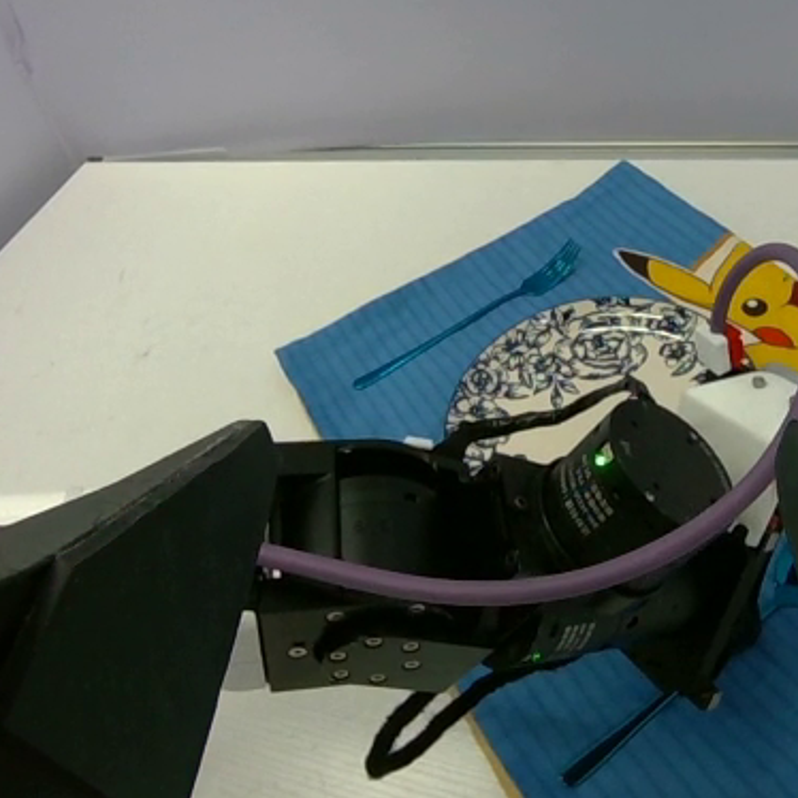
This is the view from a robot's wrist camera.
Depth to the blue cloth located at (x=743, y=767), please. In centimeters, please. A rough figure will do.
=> 41cm
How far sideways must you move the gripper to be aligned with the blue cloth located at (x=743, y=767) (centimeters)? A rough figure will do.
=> right by 11cm
